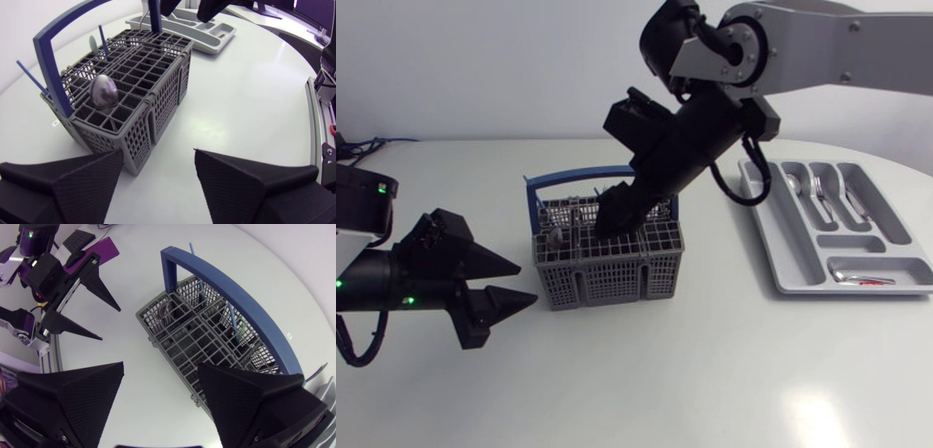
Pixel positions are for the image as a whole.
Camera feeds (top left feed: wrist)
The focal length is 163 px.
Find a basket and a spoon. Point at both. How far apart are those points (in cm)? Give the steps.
Basket: pixel (129, 87), depth ≈ 18.1 cm
Spoon: pixel (104, 90), depth ≈ 14.9 cm
Gap in the image plane ≈ 2.0 cm
Depth gap = 18.1 − 14.9 = 3.2 cm
Total distance = √(gap in the image plane² + depth gap²) = √(2.0² + 3.2²) = 3.8 cm
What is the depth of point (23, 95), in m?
0.369
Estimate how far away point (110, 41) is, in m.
0.268
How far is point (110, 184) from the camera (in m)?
0.082
